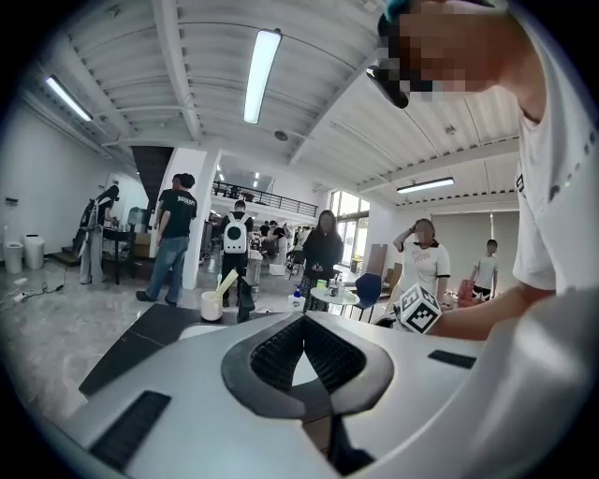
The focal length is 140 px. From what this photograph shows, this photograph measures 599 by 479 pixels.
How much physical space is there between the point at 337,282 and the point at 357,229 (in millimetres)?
4020

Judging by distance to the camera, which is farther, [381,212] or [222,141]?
[381,212]

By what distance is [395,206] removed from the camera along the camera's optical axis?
3.968m

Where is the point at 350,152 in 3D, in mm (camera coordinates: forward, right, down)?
(2199, 880, -1586)

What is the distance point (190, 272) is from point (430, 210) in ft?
19.075

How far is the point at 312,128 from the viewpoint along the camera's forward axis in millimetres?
1686

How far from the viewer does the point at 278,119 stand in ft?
5.559

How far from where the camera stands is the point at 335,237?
1.635 meters

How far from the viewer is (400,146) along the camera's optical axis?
5.585 ft

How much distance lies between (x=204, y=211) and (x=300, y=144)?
6.638 feet

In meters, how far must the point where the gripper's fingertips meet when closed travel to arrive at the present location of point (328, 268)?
1.566

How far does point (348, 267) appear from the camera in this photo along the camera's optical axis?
5115mm

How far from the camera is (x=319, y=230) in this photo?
66.32 inches

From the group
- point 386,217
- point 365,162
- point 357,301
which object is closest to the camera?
point 357,301

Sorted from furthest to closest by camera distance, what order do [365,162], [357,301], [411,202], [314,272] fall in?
[411,202] > [365,162] > [314,272] > [357,301]

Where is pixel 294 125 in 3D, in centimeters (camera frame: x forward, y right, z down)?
(180.8, -10.2, -176.2)

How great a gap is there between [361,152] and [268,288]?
314.5 cm

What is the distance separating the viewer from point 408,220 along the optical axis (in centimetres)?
369.3

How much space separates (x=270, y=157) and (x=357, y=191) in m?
2.220

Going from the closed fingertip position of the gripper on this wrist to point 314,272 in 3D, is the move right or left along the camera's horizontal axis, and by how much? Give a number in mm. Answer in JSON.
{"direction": "right", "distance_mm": 157}

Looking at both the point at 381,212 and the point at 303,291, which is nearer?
the point at 303,291

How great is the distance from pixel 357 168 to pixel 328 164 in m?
0.606

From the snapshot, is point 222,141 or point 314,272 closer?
point 314,272

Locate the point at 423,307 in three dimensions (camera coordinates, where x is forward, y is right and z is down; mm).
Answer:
(215, 246, 134)

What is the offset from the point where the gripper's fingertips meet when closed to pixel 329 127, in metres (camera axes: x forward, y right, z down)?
(1.622, 0.417, -1.723)

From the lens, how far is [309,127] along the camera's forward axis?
180.4cm

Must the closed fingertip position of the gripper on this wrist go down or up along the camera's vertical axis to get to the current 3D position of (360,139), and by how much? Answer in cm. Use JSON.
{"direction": "up", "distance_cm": 163.9}
